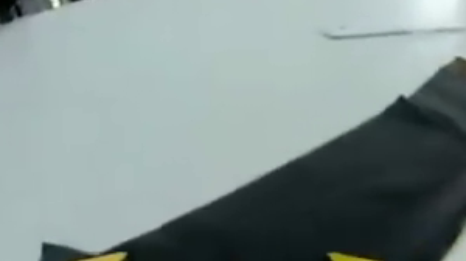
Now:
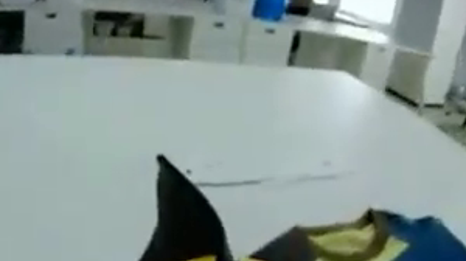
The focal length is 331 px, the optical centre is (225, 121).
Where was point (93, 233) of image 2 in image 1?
[273, 78]
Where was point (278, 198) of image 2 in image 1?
[430, 43]
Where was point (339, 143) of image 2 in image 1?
[460, 10]
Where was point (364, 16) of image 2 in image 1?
out of view
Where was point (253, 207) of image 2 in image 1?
[412, 49]
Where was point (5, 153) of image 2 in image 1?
[147, 45]
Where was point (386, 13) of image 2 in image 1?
out of view
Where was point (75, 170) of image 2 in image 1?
[229, 42]
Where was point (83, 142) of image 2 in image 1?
[226, 24]
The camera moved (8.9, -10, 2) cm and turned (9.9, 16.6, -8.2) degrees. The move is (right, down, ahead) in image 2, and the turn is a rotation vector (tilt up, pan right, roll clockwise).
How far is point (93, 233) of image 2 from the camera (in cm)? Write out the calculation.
Same point in image 1: (273, 78)
Lens distortion: too large to triangulate
Depth by eye ≈ 30.6 cm
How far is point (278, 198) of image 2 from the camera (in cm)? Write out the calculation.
Same point in image 1: (430, 43)
Lens distortion: too large to triangulate
Depth by eye ≈ 41.7 cm
